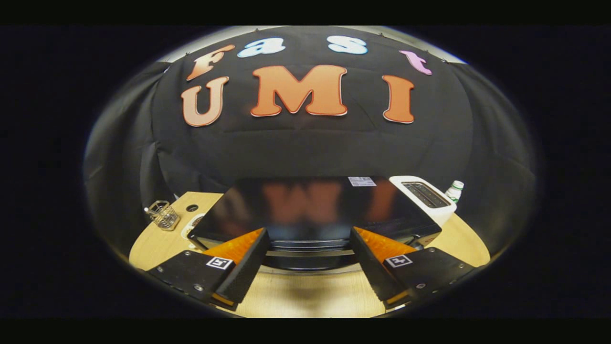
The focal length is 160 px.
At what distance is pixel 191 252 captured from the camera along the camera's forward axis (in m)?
0.071

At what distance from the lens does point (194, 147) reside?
2.195ft

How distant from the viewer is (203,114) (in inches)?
22.98

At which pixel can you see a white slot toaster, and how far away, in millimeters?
(425, 197), 311 millimeters

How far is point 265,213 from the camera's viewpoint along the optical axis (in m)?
0.212

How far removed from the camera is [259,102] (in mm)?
562

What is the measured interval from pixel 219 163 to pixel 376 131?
0.776m

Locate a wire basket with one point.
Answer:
(163, 214)

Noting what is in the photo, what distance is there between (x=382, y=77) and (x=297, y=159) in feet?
1.917

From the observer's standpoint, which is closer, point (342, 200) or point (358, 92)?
point (342, 200)

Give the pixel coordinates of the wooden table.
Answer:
(306, 296)

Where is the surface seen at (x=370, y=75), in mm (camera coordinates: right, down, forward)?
(258, -500, 481)

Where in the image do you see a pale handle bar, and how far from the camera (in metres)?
(310, 253), 0.155 metres

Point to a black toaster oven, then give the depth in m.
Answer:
(310,205), 0.235 m

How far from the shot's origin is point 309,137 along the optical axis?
0.634 metres

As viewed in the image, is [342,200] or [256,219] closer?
[256,219]

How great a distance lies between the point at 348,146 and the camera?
0.645 metres

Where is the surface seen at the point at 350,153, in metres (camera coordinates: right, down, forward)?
(0.177, -0.126, 0.657)

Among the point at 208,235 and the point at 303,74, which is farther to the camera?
the point at 303,74

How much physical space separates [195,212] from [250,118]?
19.99 inches

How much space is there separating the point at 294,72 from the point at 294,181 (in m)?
0.534

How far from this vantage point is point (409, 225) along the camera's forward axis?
0.175m

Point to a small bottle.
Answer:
(455, 189)
